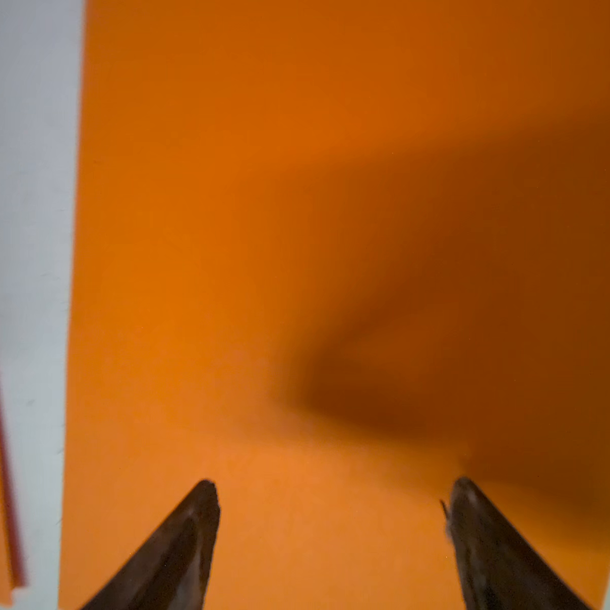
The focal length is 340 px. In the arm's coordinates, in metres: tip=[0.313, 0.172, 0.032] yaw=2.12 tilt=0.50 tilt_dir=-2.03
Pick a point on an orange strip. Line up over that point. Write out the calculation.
Orange strip: at (388, 195)
Going straight down, the gripper lands at: (352, 454)
Offset right in the image ≈ 0.012 m
Offset up in the image ≈ 0.082 m
Image right, in the arm's axes = (cos(yaw), sin(yaw)) = (cos(2.12), sin(2.12)) = (-0.522, 0.853)
Image up, in the arm's axes = (-sin(yaw), cos(yaw)) = (-0.853, -0.522)
Move = offset right × image right + offset up × image up = 0.012 × (-0.522, 0.853) + 0.082 × (-0.853, -0.522) = (-0.076, -0.033) m
Target = tip + move = (0.313, 0.172) + (-0.076, -0.033) = (0.237, 0.139) m
Distance to move = √((-0.076)² + (-0.033)²) = 0.083 m
Already lined up (within 0.02 m)? 0.083 ≥ 0.02, so no
